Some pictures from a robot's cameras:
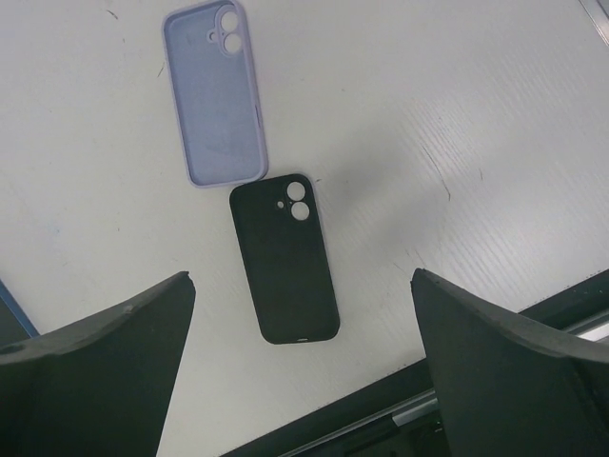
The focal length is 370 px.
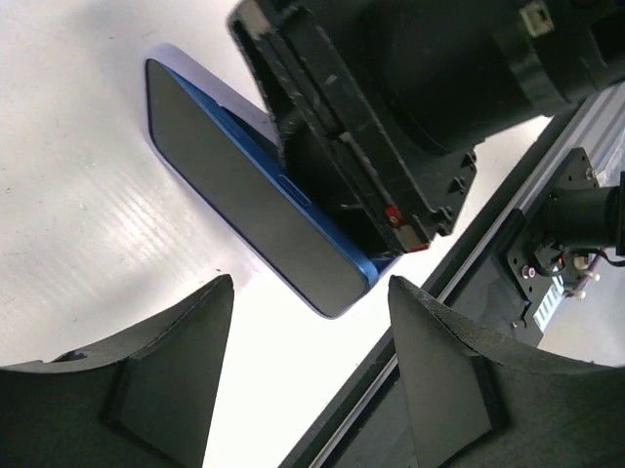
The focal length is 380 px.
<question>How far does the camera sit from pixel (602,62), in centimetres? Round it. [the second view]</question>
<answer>9</answer>
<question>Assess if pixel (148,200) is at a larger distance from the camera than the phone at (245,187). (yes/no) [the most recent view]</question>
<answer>yes</answer>
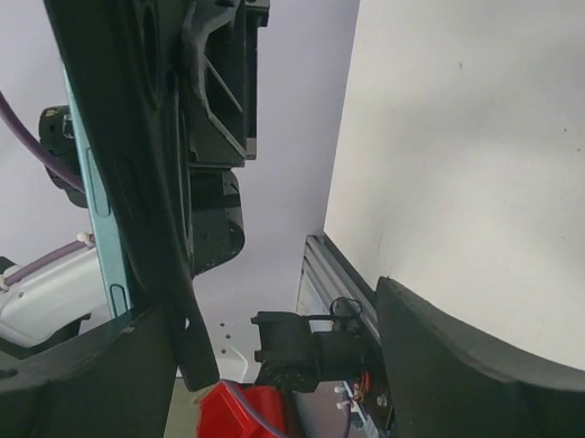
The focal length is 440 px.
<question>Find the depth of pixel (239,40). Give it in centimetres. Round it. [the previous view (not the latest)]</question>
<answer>12</answer>
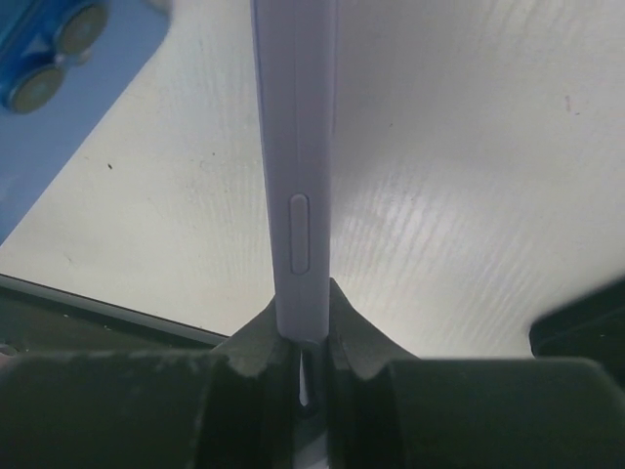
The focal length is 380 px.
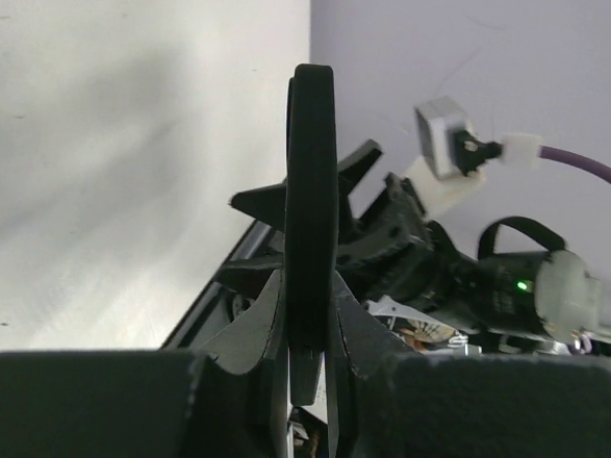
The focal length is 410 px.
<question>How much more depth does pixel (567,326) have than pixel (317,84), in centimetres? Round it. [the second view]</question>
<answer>33</answer>
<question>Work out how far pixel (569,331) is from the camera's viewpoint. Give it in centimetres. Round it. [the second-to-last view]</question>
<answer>18</answer>
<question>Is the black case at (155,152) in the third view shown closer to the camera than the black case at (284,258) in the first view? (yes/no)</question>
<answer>yes</answer>
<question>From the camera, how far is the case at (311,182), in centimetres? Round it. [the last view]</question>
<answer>10</answer>
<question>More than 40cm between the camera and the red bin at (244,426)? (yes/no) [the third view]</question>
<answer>yes</answer>
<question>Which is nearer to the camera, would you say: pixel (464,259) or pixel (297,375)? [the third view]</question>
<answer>pixel (464,259)</answer>
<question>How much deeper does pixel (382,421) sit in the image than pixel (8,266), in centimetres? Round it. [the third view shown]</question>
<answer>9</answer>
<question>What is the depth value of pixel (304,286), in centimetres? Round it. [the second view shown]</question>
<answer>20</answer>
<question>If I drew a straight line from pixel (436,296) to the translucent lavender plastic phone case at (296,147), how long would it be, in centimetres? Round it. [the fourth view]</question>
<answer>15</answer>
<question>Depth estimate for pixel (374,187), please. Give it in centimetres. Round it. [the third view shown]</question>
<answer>56</answer>
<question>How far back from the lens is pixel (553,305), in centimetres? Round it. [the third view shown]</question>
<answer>29</answer>
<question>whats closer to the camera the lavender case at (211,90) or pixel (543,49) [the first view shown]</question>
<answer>pixel (543,49)</answer>
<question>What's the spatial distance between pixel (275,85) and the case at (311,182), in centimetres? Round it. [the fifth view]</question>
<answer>46</answer>
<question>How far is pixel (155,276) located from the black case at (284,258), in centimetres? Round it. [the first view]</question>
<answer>14</answer>
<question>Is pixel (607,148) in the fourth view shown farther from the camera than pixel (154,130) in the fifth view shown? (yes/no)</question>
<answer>no</answer>
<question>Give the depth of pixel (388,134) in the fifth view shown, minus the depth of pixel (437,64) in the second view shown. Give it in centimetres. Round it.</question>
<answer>63</answer>
